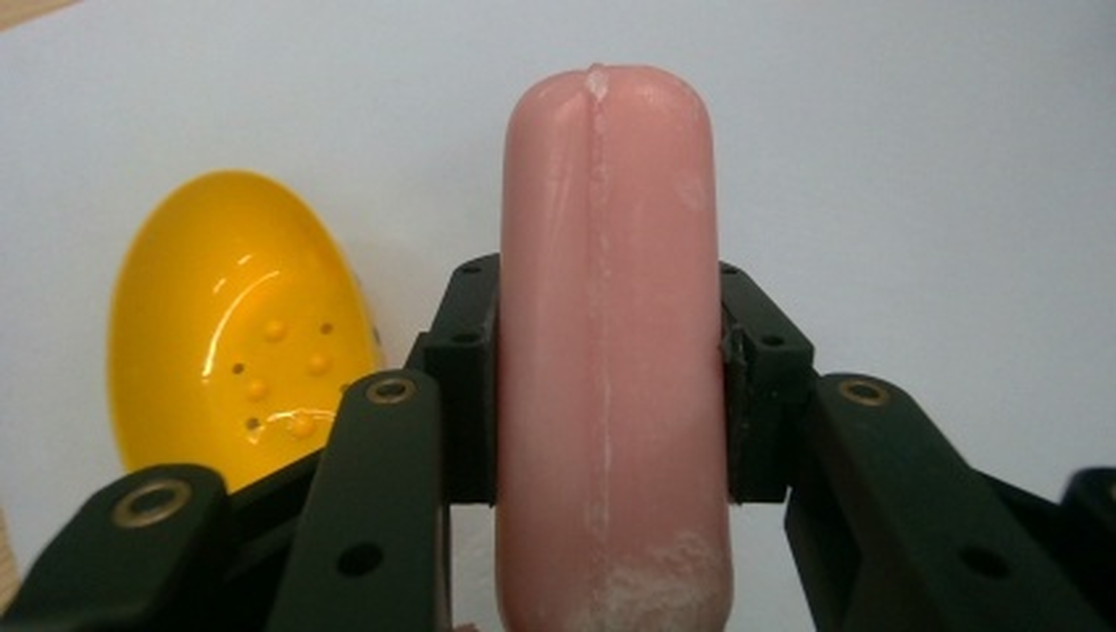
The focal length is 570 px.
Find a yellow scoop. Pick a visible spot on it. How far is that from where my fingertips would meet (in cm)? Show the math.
Where the fingertips would meet: pixel (583, 291), depth ≈ 10.8 cm
Yellow scoop: pixel (238, 343), depth ≈ 19.5 cm
Ahead = object depth − fingertip depth = 19.5 − 10.8 = 8.7 cm
Right of the fingertips ≈ -11.4 cm
Down from the fingertips ≈ 1.4 cm
Distance = √(ahead² + right² + down²) = √(8.7² + (-11.4)² + 1.4²) = 14.4 cm
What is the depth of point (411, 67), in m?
0.27
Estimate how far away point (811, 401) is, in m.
0.08
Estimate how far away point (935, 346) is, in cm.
22.5
